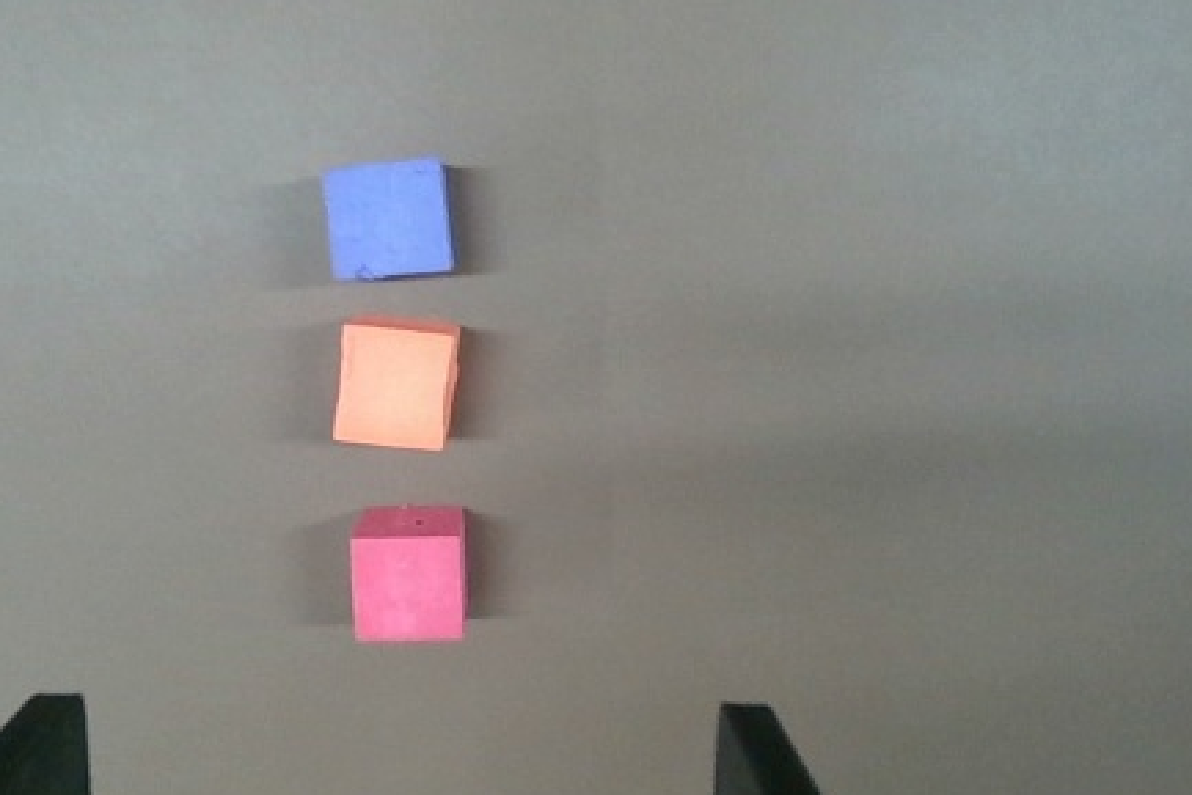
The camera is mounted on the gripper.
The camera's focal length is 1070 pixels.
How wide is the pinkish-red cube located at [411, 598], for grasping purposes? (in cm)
I'd put it at 6.0 centimeters.

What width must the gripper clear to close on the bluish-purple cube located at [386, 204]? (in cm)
Roughly 6.3 centimeters.

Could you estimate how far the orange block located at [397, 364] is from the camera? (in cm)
Approximately 57.3 centimeters.

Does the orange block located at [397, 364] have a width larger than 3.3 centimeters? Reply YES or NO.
YES

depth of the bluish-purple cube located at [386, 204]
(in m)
It's roughly 0.556 meters from the lens.

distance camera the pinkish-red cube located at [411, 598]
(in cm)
It's about 58.7 centimeters away.

